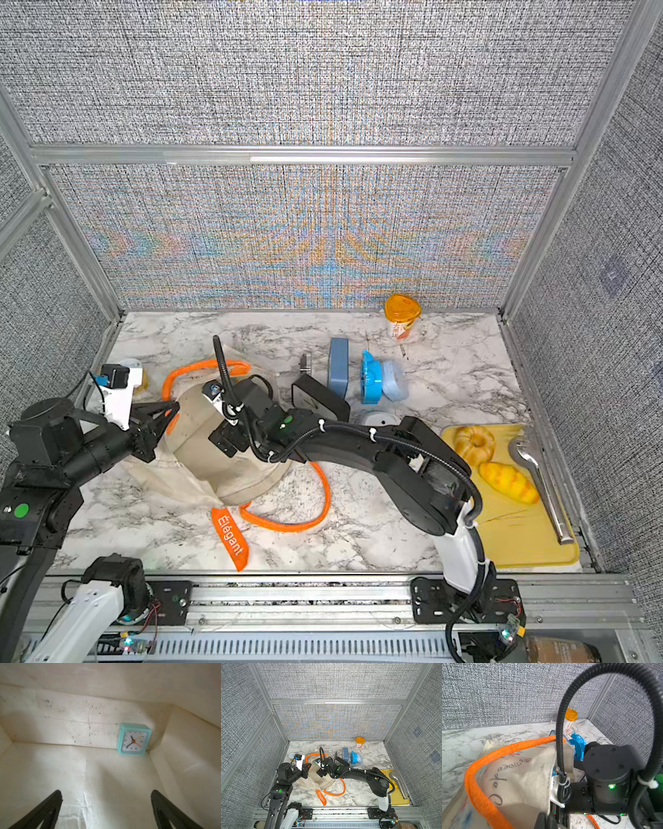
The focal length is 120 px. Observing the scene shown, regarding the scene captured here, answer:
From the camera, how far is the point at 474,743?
45.4cm

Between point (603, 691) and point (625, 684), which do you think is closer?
point (625, 684)

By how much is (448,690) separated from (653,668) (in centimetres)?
95.3

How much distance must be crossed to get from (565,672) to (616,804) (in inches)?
25.40

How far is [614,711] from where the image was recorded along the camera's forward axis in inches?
32.70

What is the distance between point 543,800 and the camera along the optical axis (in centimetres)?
10.3

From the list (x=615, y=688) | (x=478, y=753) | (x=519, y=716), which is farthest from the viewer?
(x=615, y=688)

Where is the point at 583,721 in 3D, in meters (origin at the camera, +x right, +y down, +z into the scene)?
(0.224, -0.167, 0.886)

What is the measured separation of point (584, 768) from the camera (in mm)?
146

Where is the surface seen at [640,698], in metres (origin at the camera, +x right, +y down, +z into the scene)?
(0.496, -0.251, 0.713)

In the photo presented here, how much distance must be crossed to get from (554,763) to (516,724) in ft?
1.882

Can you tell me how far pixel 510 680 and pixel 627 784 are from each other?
0.563 m

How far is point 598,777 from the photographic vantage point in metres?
0.134

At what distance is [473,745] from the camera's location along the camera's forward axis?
17.50 inches

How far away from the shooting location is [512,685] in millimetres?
531

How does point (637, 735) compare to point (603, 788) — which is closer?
point (603, 788)

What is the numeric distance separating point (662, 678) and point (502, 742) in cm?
83.6

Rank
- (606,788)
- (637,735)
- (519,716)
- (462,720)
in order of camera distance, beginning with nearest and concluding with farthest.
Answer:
(606,788) < (462,720) < (519,716) < (637,735)

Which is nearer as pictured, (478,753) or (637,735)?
(478,753)

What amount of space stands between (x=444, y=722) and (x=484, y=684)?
0.738ft

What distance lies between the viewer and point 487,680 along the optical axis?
46.6cm

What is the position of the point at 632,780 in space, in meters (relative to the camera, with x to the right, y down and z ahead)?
(0.091, 0.038, 0.137)

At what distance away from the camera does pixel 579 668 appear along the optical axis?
2.201ft
